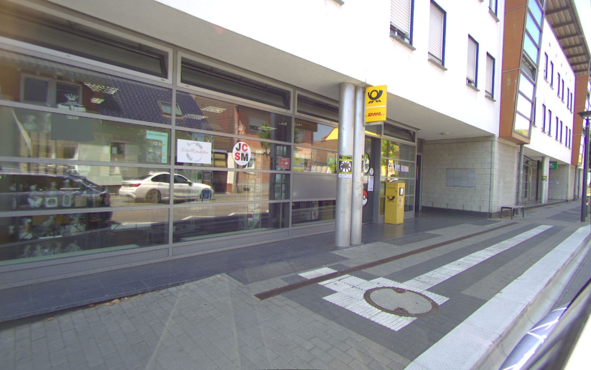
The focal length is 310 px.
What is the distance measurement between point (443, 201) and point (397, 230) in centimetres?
536

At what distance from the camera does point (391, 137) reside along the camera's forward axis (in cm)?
933

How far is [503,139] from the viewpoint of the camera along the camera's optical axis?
11848 mm

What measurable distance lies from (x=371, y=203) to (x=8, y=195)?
9.86 metres

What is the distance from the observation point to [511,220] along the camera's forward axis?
10527mm

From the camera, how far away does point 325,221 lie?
23.4 feet

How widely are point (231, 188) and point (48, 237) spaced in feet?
66.6

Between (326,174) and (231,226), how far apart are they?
263cm

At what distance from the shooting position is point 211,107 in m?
7.41

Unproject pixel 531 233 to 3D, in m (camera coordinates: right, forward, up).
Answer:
(6.28, 7.99, -1.30)

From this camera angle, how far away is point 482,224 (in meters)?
9.26

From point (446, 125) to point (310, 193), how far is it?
616 cm

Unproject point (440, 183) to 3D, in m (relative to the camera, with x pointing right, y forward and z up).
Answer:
(6.26, 12.83, -0.07)

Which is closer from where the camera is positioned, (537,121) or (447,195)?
(447,195)

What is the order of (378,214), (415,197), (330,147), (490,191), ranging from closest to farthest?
(330,147), (378,214), (415,197), (490,191)

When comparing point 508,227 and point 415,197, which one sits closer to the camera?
point 508,227

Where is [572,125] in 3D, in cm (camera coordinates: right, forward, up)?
(2130, 2319, 408)

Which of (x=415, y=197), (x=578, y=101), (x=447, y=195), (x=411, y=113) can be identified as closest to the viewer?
(x=411, y=113)

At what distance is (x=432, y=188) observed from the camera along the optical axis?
1309 centimetres

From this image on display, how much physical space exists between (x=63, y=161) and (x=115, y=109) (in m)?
4.95

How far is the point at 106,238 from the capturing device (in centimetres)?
600

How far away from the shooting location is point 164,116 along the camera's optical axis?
858cm

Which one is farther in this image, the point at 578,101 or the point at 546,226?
the point at 578,101
